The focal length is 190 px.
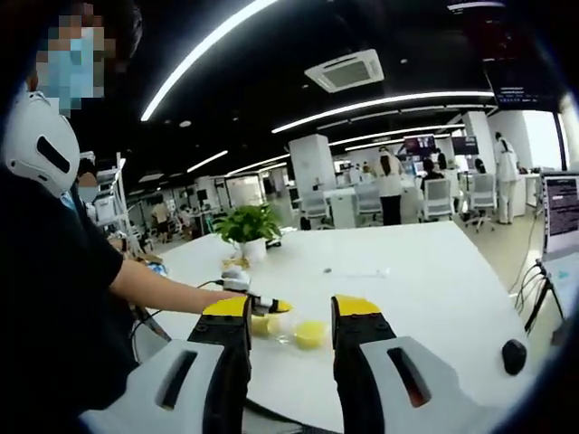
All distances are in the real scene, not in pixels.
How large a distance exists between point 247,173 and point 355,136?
348.8 centimetres

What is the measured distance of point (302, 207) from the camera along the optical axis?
388.6 cm

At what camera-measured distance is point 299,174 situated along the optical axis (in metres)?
5.85

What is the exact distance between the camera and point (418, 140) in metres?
2.57

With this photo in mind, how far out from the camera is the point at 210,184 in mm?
5342

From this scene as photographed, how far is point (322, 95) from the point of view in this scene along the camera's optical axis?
298.7 cm

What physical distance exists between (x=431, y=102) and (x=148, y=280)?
5.82 metres

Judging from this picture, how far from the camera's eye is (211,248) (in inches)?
58.67

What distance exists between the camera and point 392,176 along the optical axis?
2.47 meters

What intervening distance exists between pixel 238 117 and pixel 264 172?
2.10m

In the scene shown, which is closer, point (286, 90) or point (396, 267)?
point (396, 267)

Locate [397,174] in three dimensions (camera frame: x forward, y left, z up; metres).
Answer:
(2.462, -1.561, 0.568)

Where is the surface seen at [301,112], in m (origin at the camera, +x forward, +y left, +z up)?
(3.662, -0.224, 2.146)

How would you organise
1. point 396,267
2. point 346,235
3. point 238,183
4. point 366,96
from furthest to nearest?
point 238,183 → point 366,96 → point 346,235 → point 396,267

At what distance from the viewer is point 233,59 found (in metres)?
1.66

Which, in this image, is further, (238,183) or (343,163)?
(343,163)

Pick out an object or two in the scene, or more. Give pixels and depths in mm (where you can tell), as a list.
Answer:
- potted plant (246,230): 928 mm
- screen (560,203)

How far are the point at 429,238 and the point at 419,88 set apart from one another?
3589 mm
